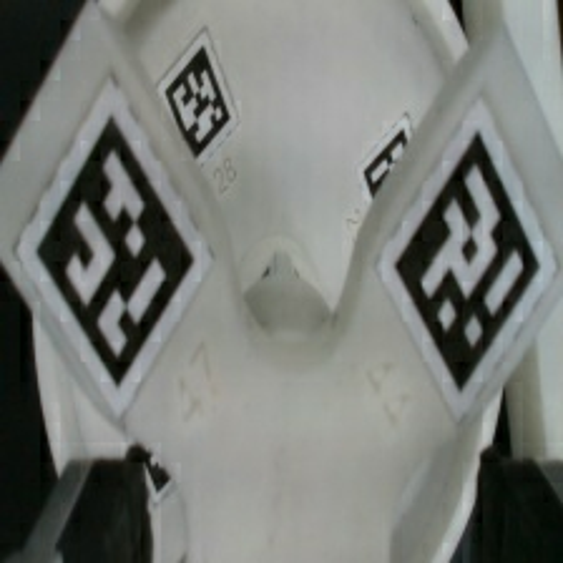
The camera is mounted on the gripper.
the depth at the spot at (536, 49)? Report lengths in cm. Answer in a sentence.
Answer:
The z-distance from the camera to the spot at (536, 49) is 15 centimeters.
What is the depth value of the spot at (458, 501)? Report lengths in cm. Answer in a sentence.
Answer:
In camera coordinates, the spot at (458, 501) has a depth of 18 centimeters.
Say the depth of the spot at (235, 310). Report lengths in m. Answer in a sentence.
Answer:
The spot at (235, 310) has a depth from the camera of 0.07 meters.
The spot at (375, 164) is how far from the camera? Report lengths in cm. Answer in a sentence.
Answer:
The spot at (375, 164) is at a depth of 18 centimeters.
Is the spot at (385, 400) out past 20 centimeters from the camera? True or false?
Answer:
False
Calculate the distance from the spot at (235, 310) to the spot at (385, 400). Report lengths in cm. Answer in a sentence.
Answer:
The spot at (235, 310) and the spot at (385, 400) sit about 3 centimeters from each other.
